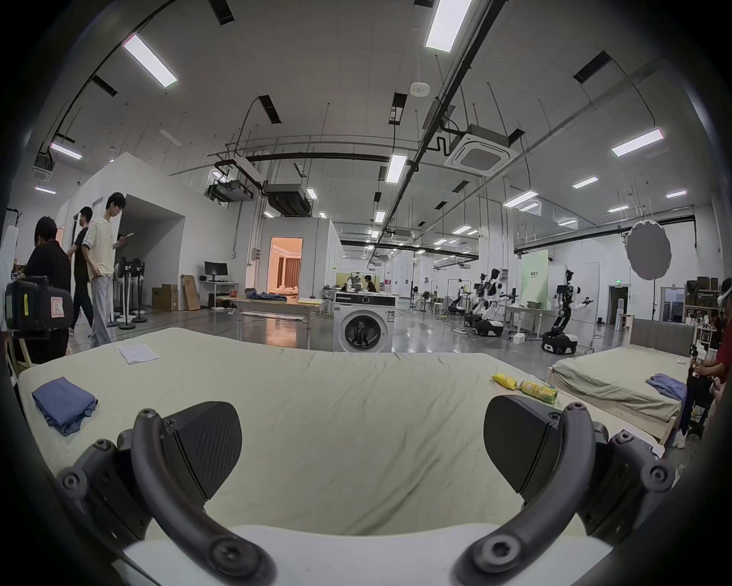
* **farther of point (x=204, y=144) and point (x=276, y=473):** point (x=204, y=144)
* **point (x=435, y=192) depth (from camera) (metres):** 8.4
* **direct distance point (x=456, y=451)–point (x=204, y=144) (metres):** 8.9
